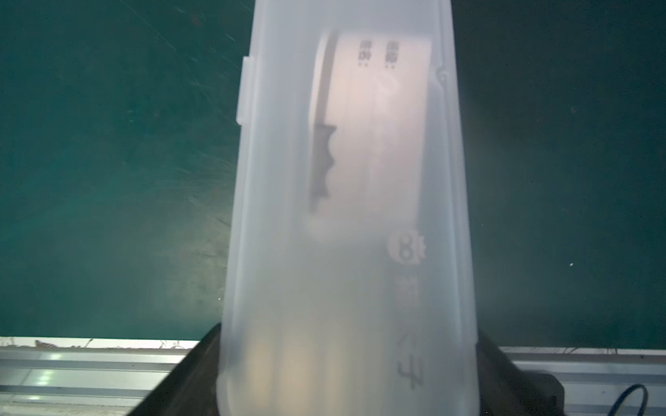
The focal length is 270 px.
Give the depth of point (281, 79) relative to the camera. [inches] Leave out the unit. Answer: 3.6
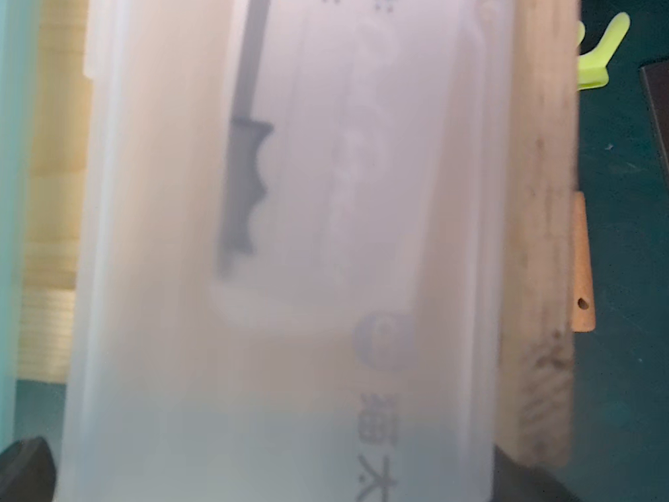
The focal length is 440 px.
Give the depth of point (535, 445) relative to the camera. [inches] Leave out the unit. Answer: 3.3
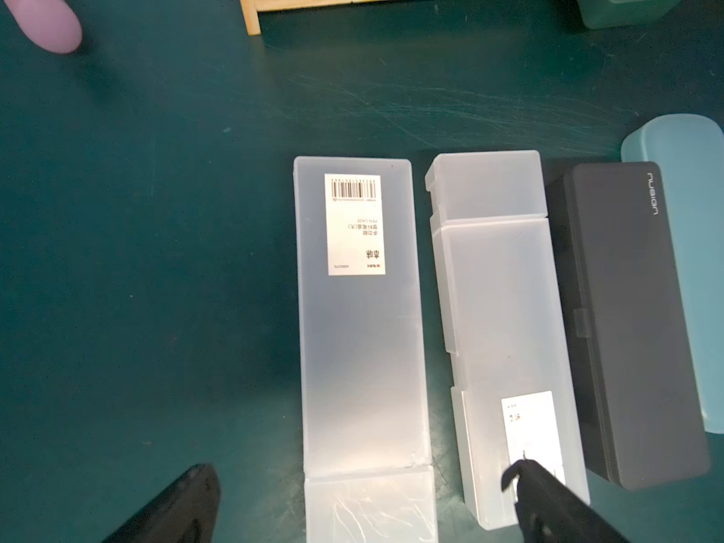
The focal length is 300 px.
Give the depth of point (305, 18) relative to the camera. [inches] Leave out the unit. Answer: 8.3
